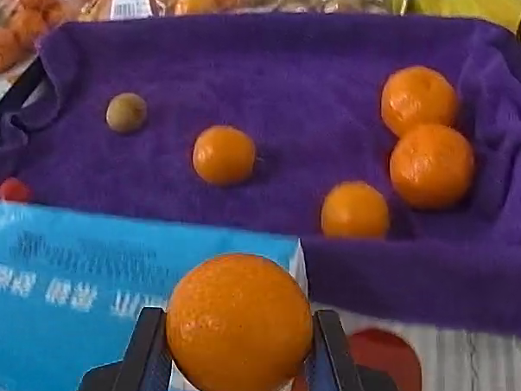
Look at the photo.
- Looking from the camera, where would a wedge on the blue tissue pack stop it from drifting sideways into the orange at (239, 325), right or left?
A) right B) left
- A
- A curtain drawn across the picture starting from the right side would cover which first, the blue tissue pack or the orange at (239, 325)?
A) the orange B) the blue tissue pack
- A
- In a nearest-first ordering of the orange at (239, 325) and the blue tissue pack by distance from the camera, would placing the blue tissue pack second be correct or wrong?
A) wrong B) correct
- B
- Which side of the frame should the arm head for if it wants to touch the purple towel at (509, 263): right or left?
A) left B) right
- B
